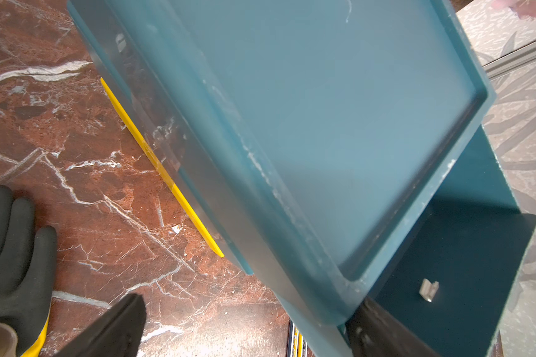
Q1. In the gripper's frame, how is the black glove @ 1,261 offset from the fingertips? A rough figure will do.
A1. 0.22 m left, 0.06 m down, 0.08 m forward.

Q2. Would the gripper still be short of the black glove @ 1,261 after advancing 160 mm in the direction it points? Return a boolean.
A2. False

